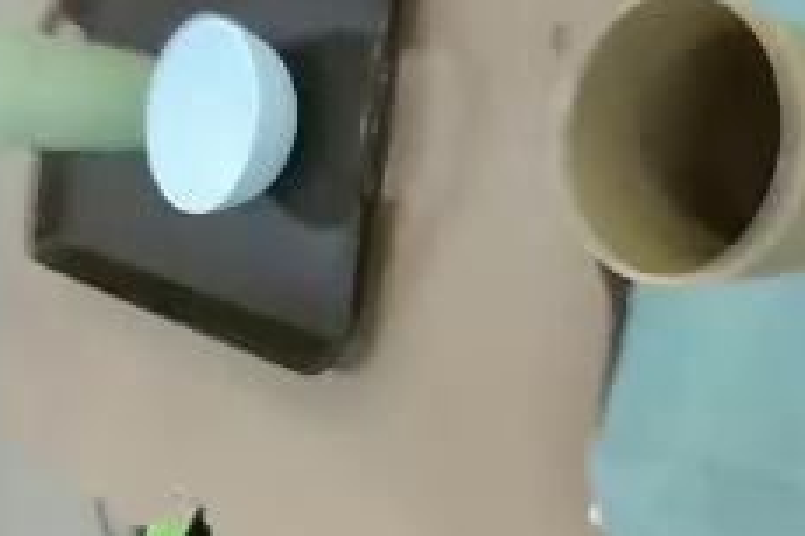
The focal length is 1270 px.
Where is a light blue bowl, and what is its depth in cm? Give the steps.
Location: (222, 92)
Edge pixels: (220, 15), (220, 208)
Size in pixels = 208 − 15 = 193 px
True size ≈ 10.9 cm
Distance = focal length × true size ÷ size in pixels = 1270 × 10.9 ÷ 193 = 71.7 cm
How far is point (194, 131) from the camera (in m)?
0.716
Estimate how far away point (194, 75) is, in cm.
71.9
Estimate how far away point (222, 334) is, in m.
0.750
